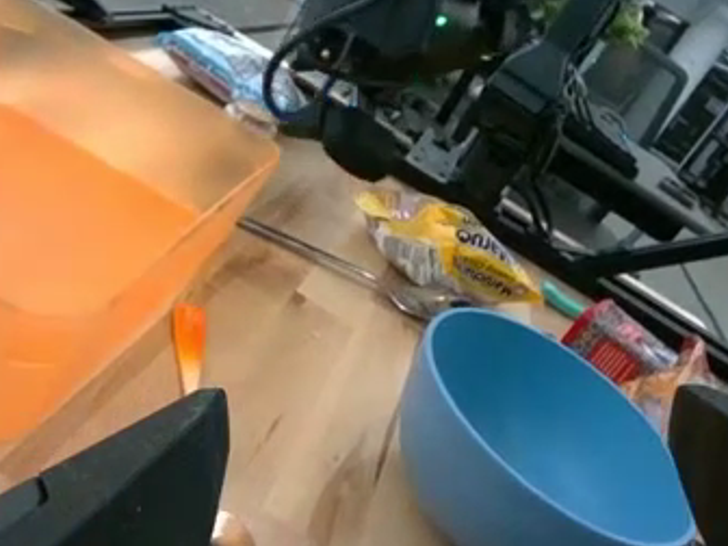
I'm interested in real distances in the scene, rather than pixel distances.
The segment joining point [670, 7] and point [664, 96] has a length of 1.01 meters.
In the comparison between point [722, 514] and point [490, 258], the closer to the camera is point [722, 514].
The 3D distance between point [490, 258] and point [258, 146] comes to 0.20 meters.
